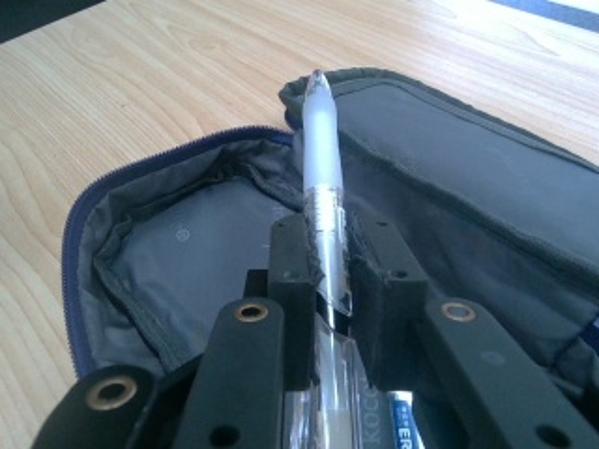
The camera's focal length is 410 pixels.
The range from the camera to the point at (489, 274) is 15.9 centimetres.
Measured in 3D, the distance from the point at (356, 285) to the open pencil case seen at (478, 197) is 9.7 centimetres.
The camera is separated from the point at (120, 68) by 32.5 centimetres.
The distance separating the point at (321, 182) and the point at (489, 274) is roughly 8.8 centimetres.
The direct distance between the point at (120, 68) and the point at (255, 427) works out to 34.4 centimetres.
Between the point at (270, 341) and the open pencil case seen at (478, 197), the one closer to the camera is the point at (270, 341).
